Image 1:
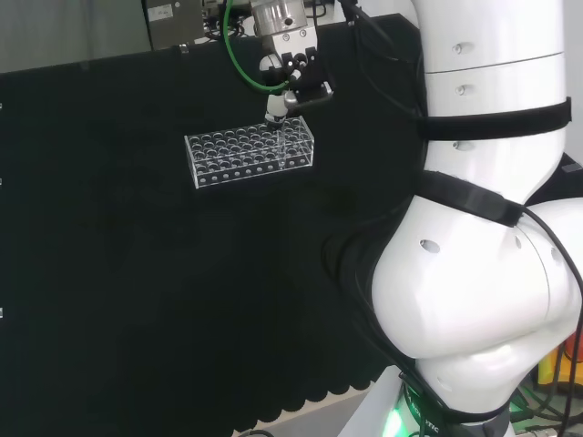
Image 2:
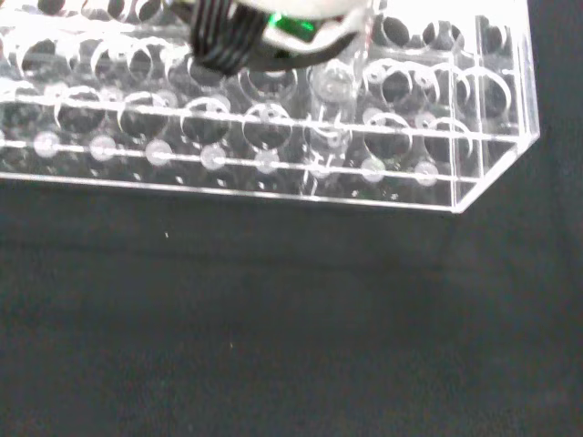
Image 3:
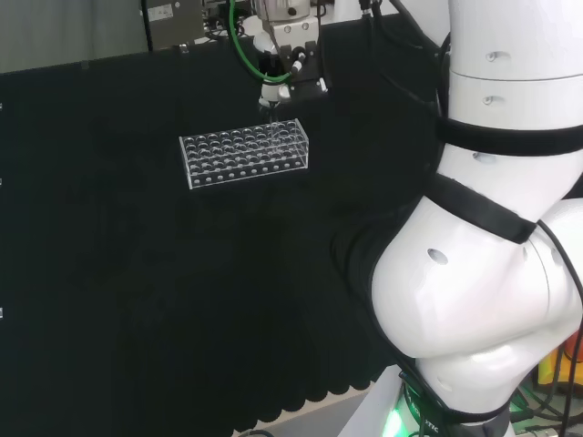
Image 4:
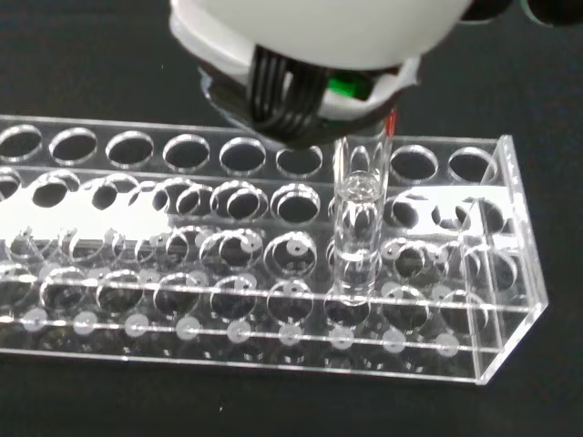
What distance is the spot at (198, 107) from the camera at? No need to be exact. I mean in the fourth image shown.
approx. 14 inches
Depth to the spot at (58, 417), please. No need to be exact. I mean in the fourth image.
approx. 10 inches
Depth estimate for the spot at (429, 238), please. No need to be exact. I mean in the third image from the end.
approx. 10 inches
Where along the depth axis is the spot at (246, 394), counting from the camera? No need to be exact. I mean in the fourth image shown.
approx. 10 inches
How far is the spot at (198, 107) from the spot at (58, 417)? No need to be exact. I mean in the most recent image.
approx. 8 inches
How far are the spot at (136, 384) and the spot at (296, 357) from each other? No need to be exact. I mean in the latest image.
approx. 3 inches
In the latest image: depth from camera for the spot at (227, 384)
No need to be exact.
approx. 10 inches
